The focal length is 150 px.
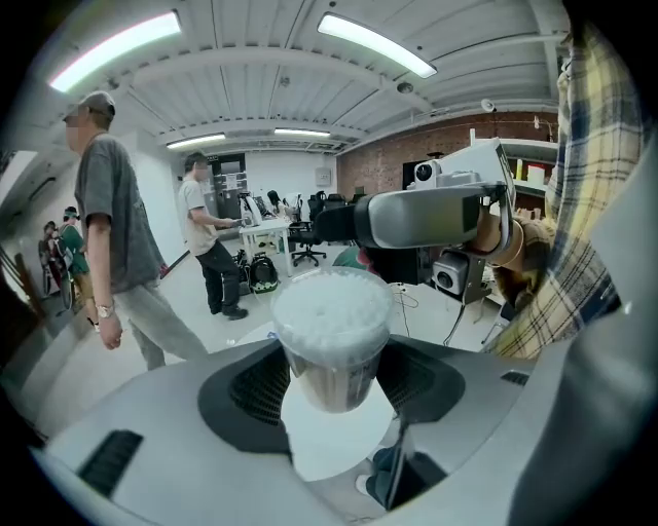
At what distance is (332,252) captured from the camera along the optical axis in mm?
3132

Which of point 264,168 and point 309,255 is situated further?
point 264,168

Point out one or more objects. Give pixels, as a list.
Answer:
- container (331,340)

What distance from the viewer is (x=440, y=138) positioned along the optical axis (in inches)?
73.36

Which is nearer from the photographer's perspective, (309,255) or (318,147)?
(309,255)

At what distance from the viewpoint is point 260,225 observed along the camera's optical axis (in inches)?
76.31

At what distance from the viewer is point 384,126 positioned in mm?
2831

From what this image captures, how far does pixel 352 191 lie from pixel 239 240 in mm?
3708

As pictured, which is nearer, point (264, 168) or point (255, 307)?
point (255, 307)

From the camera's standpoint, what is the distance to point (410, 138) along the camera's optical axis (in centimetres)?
236.6

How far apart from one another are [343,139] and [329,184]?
65.16 inches

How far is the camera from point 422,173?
0.130 metres

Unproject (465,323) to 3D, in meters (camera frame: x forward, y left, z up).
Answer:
(1.243, -1.383, -0.639)

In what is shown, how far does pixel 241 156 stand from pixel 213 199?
1.608m

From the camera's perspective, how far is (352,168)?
13.893 ft

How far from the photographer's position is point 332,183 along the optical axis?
5152 mm

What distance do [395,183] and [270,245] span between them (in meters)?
3.160

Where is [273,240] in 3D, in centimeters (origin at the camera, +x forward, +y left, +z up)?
(372.5, 142.6, 51.4)
